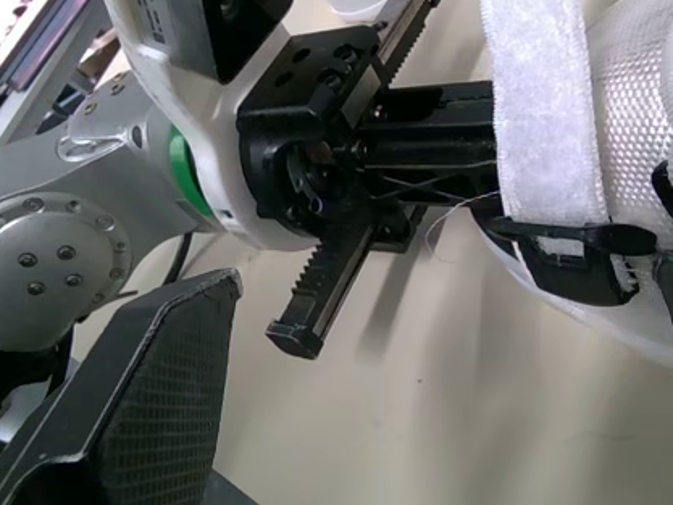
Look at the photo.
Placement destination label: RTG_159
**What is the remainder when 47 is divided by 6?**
The remainder when 47 is divided by 6 is 5.

**Checking: how far is the spot at pixel (533, 49) from my camera right now? Use a full sentence.**
The range from the camera to the spot at pixel (533, 49) is 0.097 m.

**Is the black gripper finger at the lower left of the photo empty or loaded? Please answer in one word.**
Empty

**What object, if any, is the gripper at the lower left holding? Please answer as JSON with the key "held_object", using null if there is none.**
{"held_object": null}

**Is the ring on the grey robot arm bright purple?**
No, it is green.

**Which one's nearer, point (652, 29) or point (402, 196)? Use a full sentence.**
Between point (652, 29) and point (402, 196), the one closer to the camera is point (652, 29).

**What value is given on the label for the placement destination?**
The placement destination label gives the value RTG_159.

**Estimate how far point (631, 75) lies from the spot at pixel (533, 49) in the physical scene. Use a full sentence.**
The spot at pixel (533, 49) and point (631, 75) sit about 0.016 m from each other.

